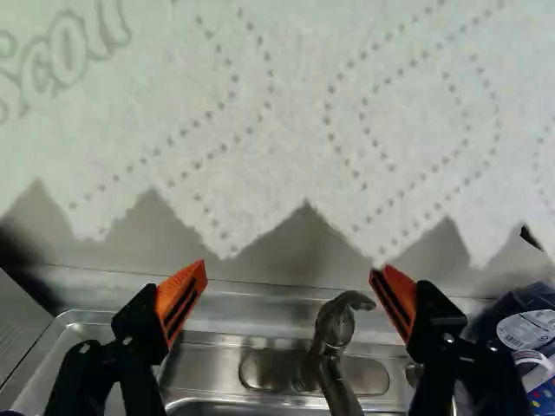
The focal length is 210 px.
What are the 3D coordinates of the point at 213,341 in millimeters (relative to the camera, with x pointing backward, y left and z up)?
(-398, 138, -240)

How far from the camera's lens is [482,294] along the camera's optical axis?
1.333 feet

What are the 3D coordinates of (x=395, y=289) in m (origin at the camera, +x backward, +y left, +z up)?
(-0.138, -0.073, -0.048)

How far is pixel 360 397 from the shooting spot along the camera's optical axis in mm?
344

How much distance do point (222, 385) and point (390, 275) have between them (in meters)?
0.36

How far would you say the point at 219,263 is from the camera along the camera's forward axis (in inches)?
14.42

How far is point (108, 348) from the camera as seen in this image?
0.343 ft

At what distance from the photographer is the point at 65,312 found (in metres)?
0.39

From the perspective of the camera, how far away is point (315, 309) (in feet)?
1.32

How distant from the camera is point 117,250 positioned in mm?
353

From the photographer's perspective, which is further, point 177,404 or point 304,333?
point 304,333

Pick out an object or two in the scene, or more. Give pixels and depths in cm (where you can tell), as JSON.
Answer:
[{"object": "faucet", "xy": [336, 333], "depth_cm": 25.6}, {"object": "paper towel sheet", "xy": [303, 113]}]

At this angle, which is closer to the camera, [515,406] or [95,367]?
[515,406]

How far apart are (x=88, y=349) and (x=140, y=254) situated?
0.988 feet

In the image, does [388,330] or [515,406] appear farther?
[388,330]

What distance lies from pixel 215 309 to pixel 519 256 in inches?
21.55

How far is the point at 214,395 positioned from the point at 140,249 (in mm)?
271

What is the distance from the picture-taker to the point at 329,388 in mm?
233
